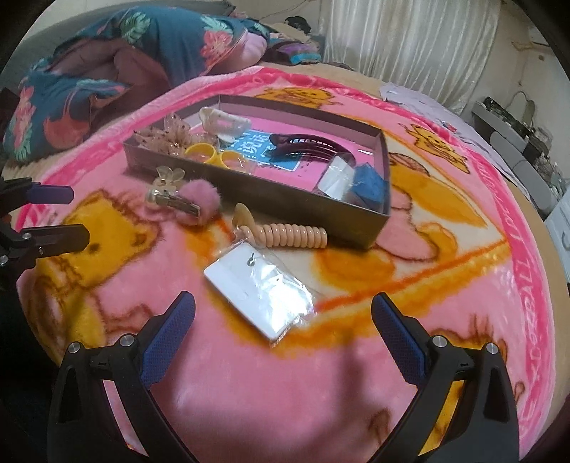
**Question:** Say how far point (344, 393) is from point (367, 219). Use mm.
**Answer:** About 125 mm.

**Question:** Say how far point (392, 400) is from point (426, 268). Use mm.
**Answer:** About 127 mm.

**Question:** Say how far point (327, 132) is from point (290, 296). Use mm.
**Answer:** About 293 mm.

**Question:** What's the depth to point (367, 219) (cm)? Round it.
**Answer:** About 16 cm.

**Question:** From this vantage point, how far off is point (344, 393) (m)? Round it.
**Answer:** About 0.10 m.

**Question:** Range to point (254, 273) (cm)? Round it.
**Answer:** About 14 cm.

